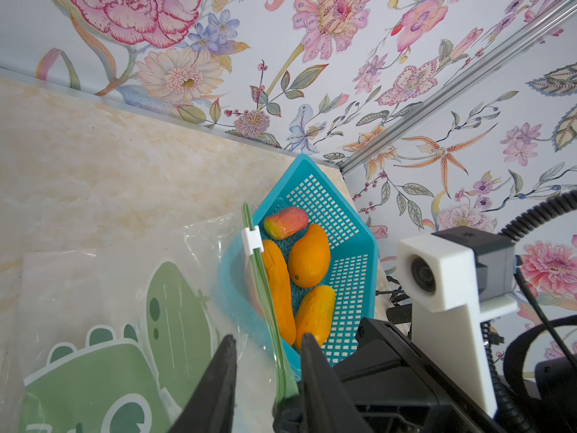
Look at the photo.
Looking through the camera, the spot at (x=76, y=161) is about 12in away.
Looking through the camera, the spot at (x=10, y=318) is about 8in away.
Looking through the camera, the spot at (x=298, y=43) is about 17in away.
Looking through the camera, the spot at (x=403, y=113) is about 31in away.
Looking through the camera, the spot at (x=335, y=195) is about 21in away.
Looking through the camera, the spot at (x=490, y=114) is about 27in away.
